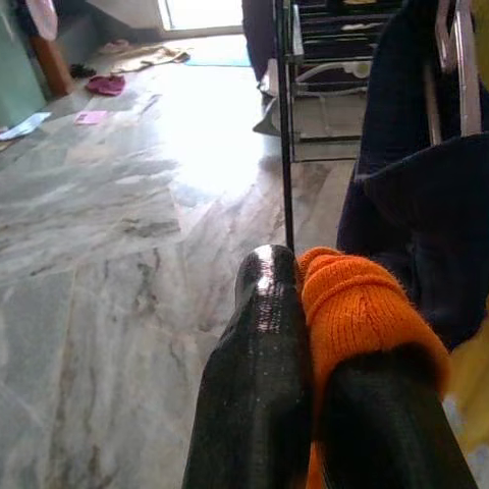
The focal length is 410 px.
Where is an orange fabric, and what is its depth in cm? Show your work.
Pixel: (360, 306)
Endpoints: (310, 333), (424, 321)
Apparent size = √((424 − 310)² + (333 − 321)²) = 115 px
Physical size ≈ 1.7 cm
Depth = focal length × physical size / apparent size = 410 × 1.7 / 115 = 6.1 cm
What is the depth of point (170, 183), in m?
1.415
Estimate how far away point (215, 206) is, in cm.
131.4
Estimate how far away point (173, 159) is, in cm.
152.9
